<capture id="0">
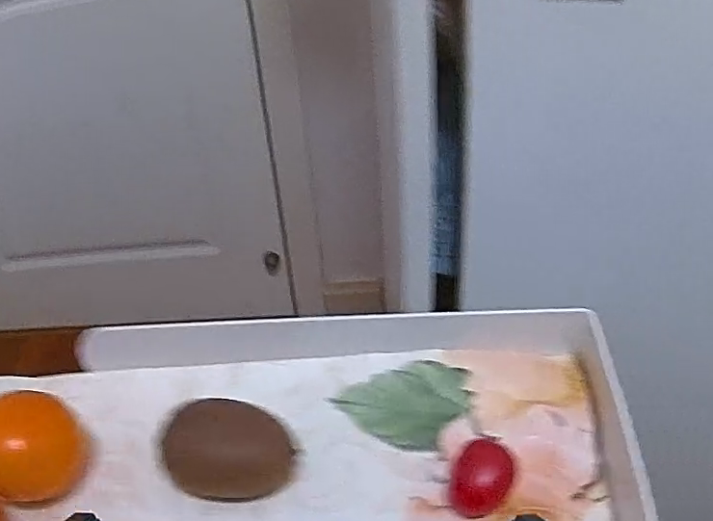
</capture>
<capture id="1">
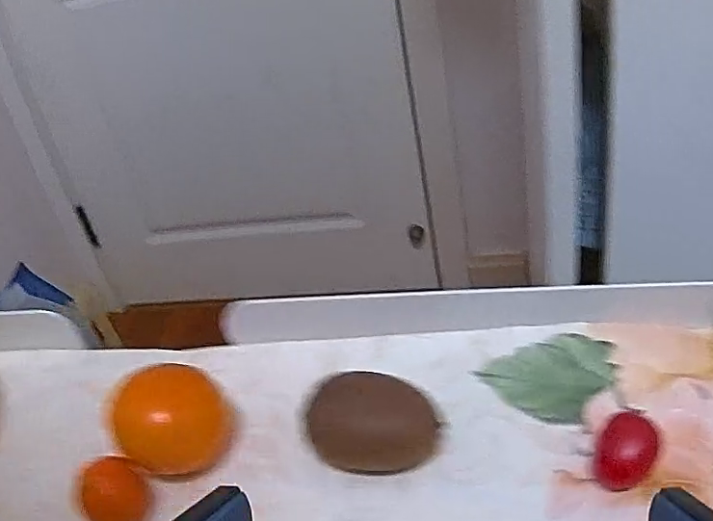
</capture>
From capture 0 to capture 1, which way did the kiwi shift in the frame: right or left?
right

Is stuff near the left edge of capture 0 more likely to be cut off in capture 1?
no

